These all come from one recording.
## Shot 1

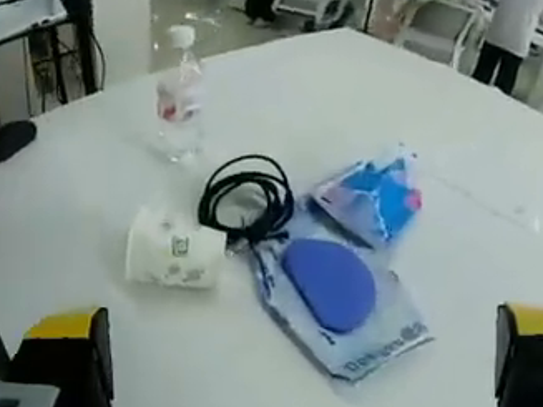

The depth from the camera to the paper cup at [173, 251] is 294 mm.
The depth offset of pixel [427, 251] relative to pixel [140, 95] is -208 mm.
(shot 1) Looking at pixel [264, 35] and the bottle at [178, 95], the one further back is pixel [264, 35].
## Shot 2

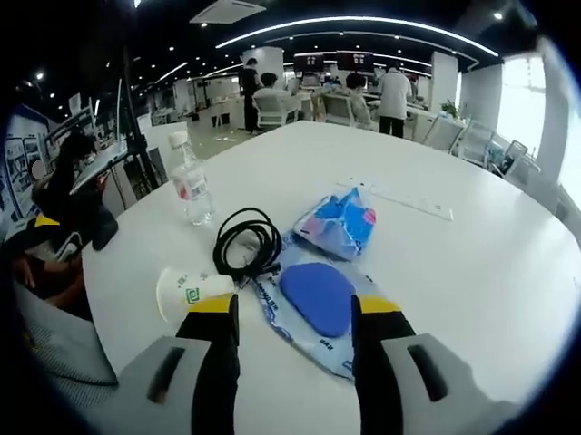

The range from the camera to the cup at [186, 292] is 170 mm.
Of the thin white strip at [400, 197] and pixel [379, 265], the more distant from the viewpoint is the thin white strip at [400, 197].
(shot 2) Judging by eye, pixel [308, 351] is 163 mm from the camera.
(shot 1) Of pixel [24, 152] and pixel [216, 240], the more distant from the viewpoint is pixel [24, 152].
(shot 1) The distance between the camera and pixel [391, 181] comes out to 401 mm.
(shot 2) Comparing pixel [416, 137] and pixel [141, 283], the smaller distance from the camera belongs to pixel [141, 283].
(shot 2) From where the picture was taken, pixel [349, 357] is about 152 mm away.
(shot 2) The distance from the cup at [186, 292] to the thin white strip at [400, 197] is 433 mm.
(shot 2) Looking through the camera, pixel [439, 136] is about 1004 mm away.
